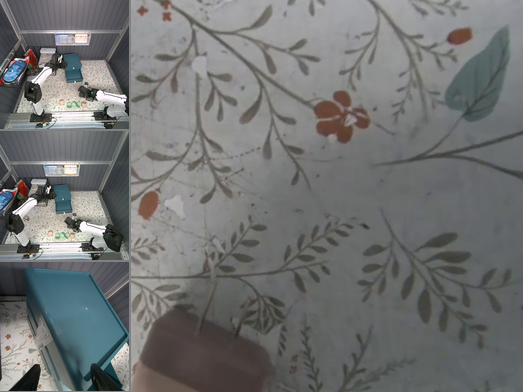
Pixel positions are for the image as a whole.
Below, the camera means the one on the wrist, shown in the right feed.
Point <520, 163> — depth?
15.5 cm
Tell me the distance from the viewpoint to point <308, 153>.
14.4 cm
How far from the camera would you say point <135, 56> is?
13.8 cm
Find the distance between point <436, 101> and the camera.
15.3 cm
